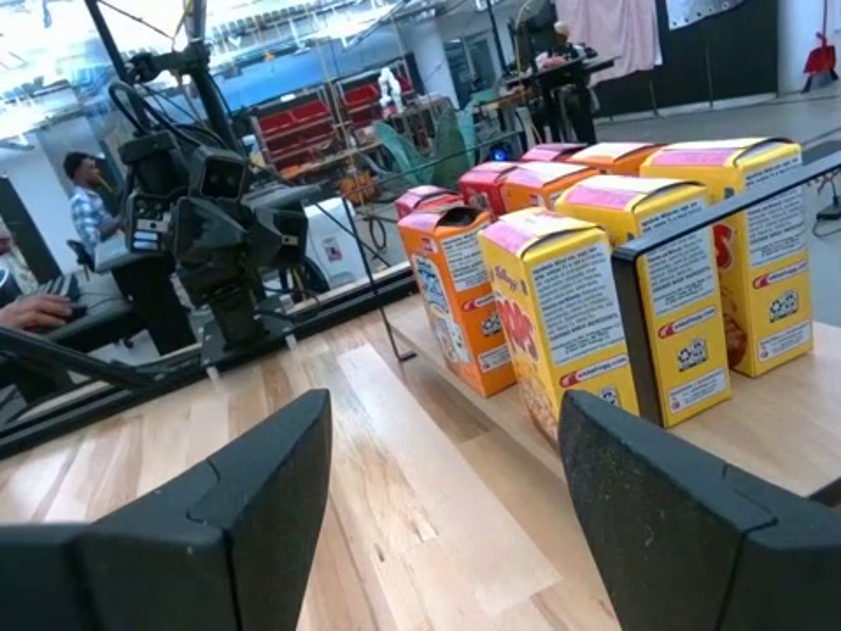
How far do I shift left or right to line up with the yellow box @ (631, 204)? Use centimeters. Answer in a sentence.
For the fingers to line up with the yellow box @ (631, 204), the hand should shift 10.0 centimeters right.

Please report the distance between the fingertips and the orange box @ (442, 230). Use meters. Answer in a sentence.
From the fingertips, the distance to the orange box @ (442, 230) comes to 0.264 meters.

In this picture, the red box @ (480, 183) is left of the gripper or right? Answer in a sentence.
Horizontally, the red box @ (480, 183) is offset from the gripper to the right.

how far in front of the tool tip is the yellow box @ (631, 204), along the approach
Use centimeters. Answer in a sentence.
The approach depth from the fingertips to the yellow box @ (631, 204) is about 17.0 centimeters.

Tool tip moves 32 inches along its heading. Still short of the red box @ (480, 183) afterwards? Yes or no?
No.

